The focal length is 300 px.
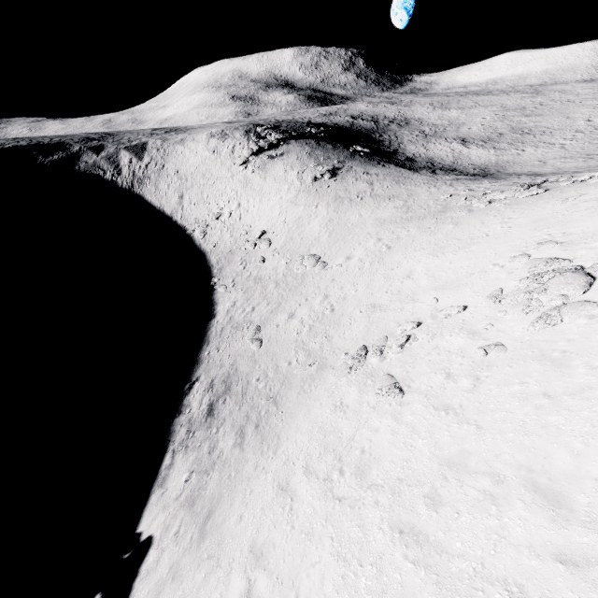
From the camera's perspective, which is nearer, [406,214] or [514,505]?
[514,505]

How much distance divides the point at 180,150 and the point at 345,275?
4089cm

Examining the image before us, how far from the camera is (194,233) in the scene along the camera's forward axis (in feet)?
141

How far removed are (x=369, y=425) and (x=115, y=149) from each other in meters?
60.1

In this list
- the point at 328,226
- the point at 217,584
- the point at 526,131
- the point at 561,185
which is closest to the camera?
the point at 217,584

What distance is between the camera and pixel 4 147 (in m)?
47.3

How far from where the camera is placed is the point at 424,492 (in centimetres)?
812

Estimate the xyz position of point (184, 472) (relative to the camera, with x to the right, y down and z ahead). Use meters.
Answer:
(-5.51, 8.35, 14.40)

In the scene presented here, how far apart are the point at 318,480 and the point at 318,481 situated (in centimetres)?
3

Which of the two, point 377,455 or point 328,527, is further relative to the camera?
point 377,455

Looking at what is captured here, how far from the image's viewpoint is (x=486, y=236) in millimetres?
19344

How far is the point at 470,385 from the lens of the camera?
10.4m

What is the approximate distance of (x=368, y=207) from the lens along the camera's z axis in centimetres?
3444

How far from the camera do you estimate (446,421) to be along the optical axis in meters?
9.76

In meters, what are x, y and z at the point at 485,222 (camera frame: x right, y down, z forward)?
(13.24, -5.41, 21.23)

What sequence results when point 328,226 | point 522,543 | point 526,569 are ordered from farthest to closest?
1. point 328,226
2. point 522,543
3. point 526,569

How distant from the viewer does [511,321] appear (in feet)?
38.8

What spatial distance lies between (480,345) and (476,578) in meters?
7.90

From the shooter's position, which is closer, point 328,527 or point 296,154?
point 328,527

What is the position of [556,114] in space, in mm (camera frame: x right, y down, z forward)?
(49047, -35160, 56969)

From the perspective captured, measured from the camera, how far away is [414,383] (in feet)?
40.2

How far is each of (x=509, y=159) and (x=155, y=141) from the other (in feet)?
191

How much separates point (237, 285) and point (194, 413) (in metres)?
17.0
